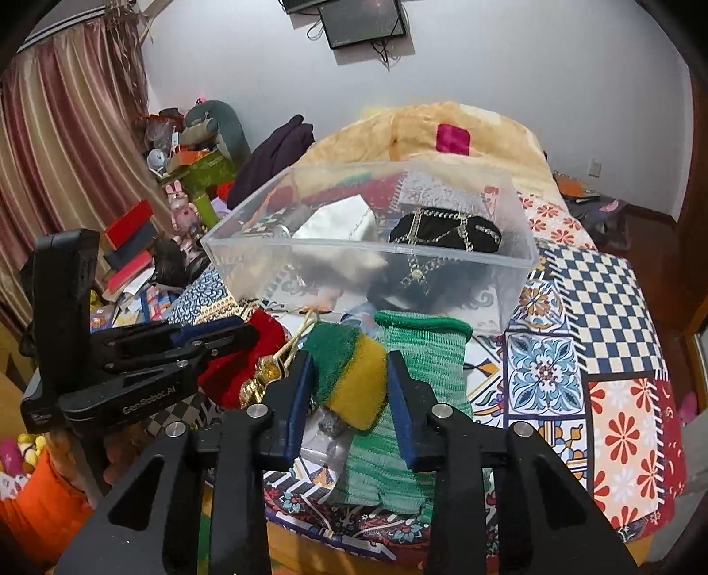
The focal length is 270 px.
[request] What's the depth to pixel x=260, y=521? Round it.
[reply] 4 centimeters
[request] Looking at this photo, would you say pixel x=354, y=343 is nearer to the camera than pixel x=454, y=314?
[reply] Yes
[request] Could you check if pixel x=406, y=471 is closer to the camera than 5 centimeters?
[reply] No
[request] Now determine: pixel x=172, y=383 or pixel x=419, y=240, which is farther from the camera?
[reply] Pixel x=419, y=240
[request] What depth would a depth sensor at the camera report for pixel x=510, y=273? Round it.
[reply] 14 centimeters
